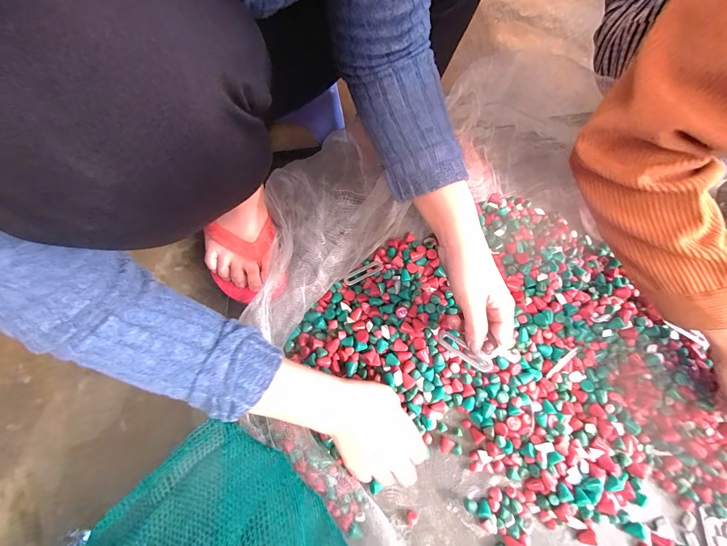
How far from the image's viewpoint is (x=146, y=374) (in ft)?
0.759

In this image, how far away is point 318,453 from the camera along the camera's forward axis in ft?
1.119

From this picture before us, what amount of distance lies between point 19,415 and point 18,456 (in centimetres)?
4.5

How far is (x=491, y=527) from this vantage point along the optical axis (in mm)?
326

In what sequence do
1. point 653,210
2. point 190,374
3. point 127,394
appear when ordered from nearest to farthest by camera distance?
point 190,374
point 653,210
point 127,394

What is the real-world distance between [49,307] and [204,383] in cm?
10.5

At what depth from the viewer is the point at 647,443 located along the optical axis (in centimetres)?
36.5

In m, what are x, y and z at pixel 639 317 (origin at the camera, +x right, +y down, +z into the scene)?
(0.334, 0.054, 0.390)

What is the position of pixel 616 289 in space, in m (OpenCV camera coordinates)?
(0.318, 0.021, 0.406)

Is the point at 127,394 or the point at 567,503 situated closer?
the point at 567,503

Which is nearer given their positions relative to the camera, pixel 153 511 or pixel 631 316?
pixel 153 511

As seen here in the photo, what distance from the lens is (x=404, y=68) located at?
0.289 metres

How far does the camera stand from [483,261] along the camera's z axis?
0.303m

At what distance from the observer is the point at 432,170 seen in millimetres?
302

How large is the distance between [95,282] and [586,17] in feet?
4.206

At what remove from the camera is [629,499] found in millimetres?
344

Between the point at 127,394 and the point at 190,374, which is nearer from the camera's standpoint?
the point at 190,374

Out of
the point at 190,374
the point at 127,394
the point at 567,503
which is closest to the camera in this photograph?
the point at 190,374

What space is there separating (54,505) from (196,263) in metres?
0.300

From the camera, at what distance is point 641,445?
36.5 cm

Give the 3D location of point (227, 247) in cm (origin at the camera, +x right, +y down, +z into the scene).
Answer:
(-17.0, -3.2, 40.5)

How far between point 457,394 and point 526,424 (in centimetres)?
7.8

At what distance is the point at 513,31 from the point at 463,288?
36.86 inches
